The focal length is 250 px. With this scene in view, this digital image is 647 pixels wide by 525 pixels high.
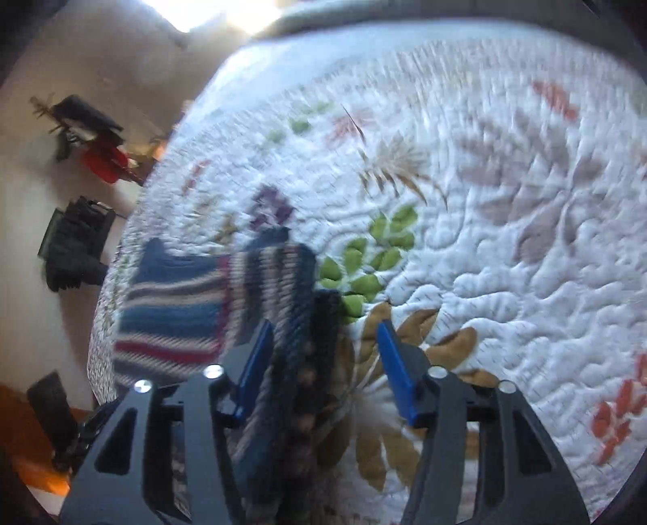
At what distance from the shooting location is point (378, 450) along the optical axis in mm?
154

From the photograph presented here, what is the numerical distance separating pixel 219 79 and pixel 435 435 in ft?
4.668

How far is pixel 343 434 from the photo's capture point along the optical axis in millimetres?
170

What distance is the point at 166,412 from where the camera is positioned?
0.200 ft

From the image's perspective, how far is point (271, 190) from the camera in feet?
1.156

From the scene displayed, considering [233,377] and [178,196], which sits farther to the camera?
[178,196]

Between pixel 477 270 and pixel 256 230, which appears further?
pixel 256 230

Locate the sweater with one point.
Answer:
(182, 315)

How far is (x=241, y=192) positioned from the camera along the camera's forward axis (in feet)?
1.276

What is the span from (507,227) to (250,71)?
106.5 cm

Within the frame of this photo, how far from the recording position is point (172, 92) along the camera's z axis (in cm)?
157.8

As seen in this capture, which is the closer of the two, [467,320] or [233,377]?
[233,377]

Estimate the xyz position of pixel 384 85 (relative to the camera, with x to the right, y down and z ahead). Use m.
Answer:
(0.108, -0.330, 0.358)

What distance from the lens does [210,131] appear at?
0.619 metres

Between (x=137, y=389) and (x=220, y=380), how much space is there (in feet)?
0.109

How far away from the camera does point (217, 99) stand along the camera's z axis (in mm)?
762

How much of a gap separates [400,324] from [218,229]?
31.3 cm

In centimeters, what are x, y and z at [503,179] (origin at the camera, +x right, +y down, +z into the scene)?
(18.3, -8.8, 19.6)
